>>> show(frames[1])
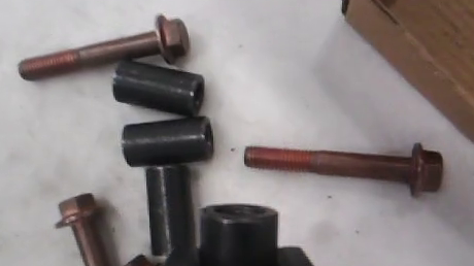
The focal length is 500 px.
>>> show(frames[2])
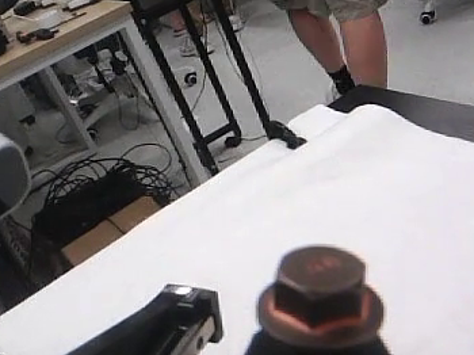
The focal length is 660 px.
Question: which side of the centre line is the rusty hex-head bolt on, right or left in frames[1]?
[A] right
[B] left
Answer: B

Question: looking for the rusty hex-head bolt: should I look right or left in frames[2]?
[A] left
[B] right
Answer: B

